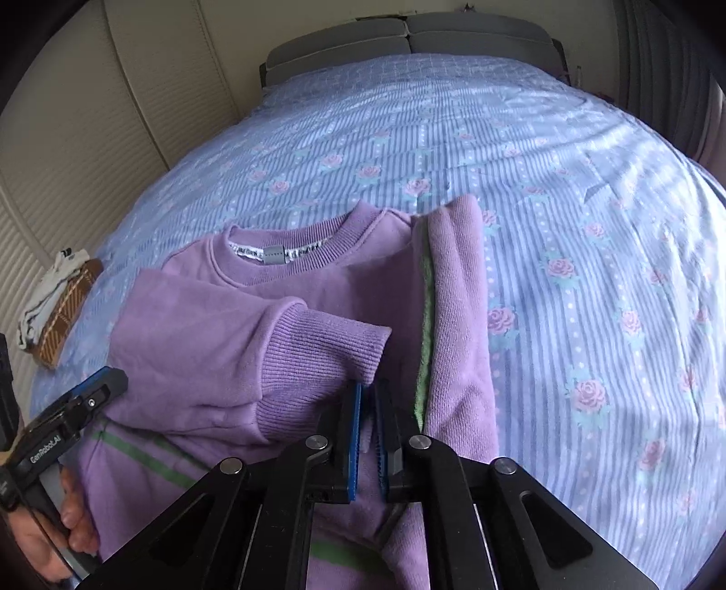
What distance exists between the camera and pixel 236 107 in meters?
1.608

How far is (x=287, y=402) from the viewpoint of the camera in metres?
0.125

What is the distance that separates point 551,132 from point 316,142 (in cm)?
34.6

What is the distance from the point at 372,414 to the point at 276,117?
2.852ft

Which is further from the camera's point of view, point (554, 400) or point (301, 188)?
point (301, 188)

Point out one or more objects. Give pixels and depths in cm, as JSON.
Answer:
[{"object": "small lilac sweatshirt", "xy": [218, 326], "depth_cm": 15.5}]

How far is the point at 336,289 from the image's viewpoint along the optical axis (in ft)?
0.562

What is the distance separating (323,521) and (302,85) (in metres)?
1.526

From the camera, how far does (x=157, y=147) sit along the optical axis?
3.416ft

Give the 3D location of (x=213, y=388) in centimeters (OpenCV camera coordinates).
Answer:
(-8.1, 4.0, 12.7)

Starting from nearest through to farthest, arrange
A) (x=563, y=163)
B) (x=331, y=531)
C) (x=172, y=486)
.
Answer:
(x=331, y=531)
(x=172, y=486)
(x=563, y=163)

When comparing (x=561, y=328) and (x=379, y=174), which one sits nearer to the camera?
(x=561, y=328)

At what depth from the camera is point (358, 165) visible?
268 mm

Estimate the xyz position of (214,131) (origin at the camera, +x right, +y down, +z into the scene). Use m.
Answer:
(-1.093, -1.292, 1.471)

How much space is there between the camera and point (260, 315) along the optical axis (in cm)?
14.8

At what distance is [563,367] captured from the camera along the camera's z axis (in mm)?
119

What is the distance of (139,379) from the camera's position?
146 mm

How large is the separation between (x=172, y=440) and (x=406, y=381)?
0.516 ft
